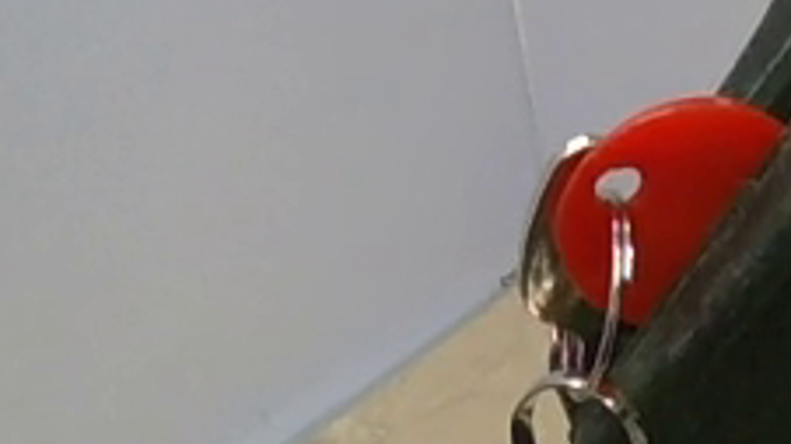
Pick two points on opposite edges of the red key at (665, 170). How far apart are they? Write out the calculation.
True size ≈ 2.0 cm
Endpoints: (578, 289), (720, 98)
Size in pixels = √((720 − 578)² + (289 − 98)²) = 238 px
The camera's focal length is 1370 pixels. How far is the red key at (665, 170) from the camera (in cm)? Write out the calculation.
Depth = focal length × true size ÷ size in pixels = 1370 × 2.0 ÷ 238 = 11.5 cm
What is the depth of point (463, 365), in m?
0.818
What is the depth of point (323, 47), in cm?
76.8
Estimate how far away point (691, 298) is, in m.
0.116
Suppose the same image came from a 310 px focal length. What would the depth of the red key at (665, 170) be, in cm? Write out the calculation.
Depth = focal length × true size ÷ size in pixels = 310 × 2.0 ÷ 238 = 2.6 cm
